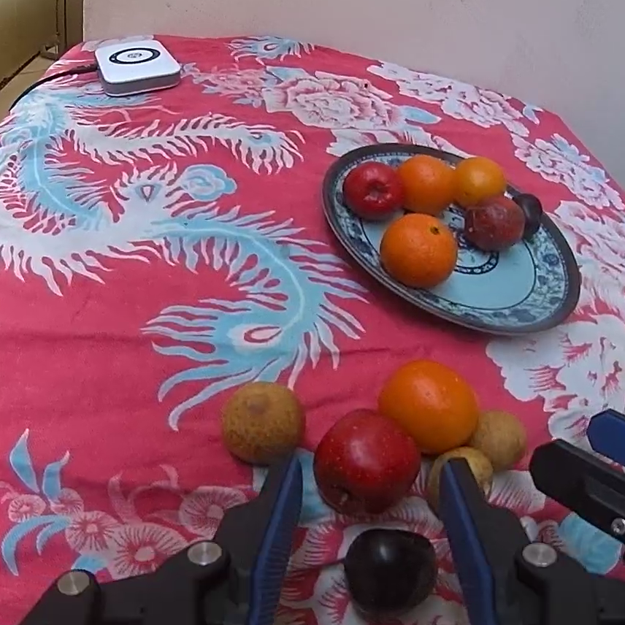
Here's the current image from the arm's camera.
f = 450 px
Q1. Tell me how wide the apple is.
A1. 3.1 cm

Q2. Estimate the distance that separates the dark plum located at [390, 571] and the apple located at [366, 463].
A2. 3.1 cm

